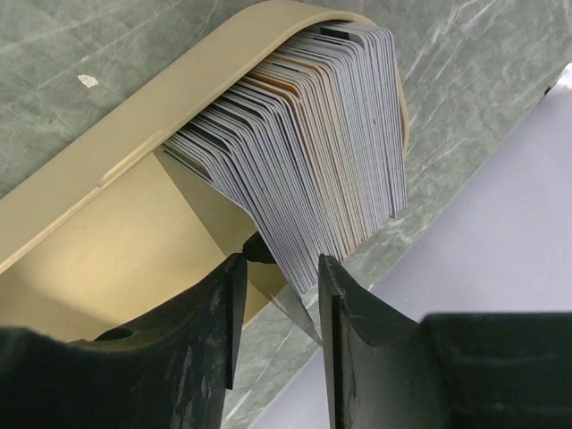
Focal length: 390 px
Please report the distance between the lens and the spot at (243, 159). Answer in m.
0.113 m.
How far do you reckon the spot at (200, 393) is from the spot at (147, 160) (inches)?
4.0 in.
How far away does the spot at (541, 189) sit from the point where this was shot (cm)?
34.1 cm.
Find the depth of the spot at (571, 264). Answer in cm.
30.4 cm.
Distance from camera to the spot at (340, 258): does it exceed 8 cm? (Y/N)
Y.
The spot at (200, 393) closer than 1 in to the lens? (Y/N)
N.
